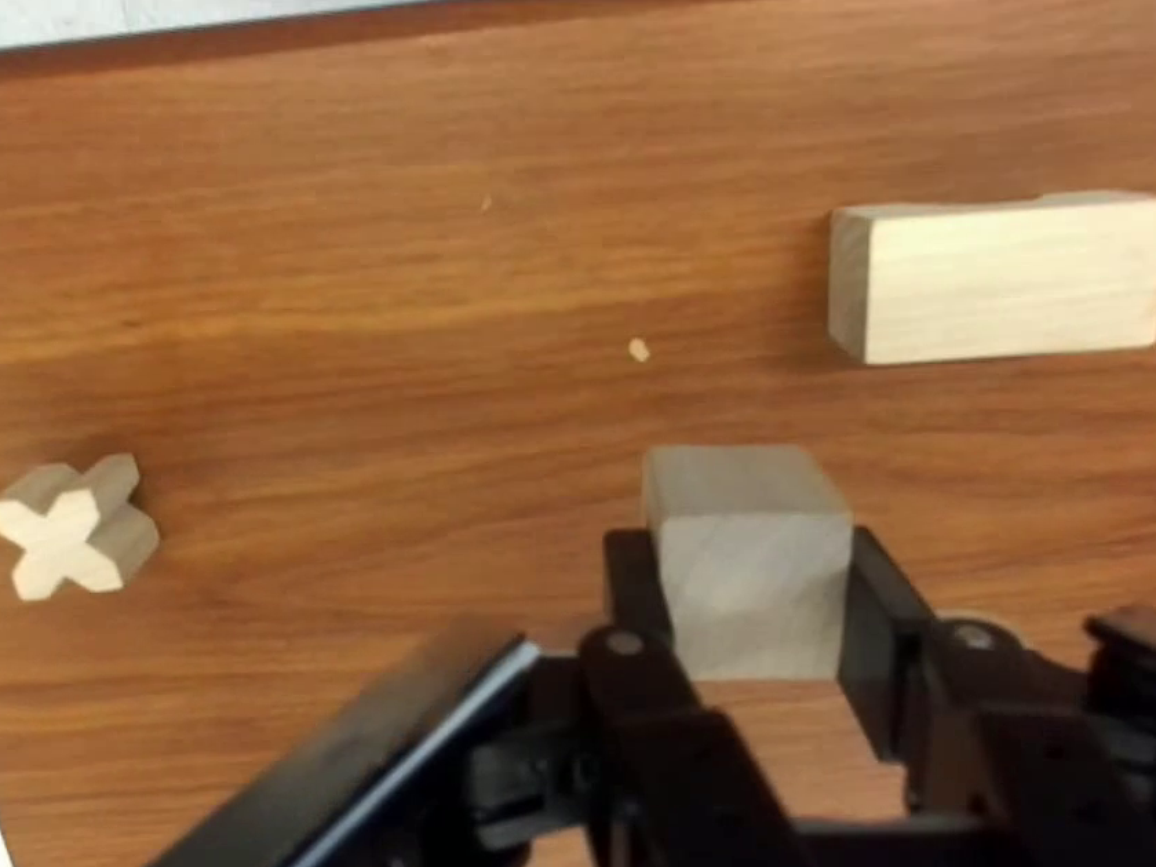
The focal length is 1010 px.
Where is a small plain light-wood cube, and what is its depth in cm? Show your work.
Position in the image: (748, 514)
Endpoints: (659, 563), (848, 563)
Size in the image = 848 - 659 = 189 px
Physical size ~ 2.9 cm
Distance from the camera = focal length * physical size / size in the image = 1010 * 2.9 / 189 = 15.5 cm
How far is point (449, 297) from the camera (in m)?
0.23
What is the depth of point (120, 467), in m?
0.24
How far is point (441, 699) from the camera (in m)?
0.11
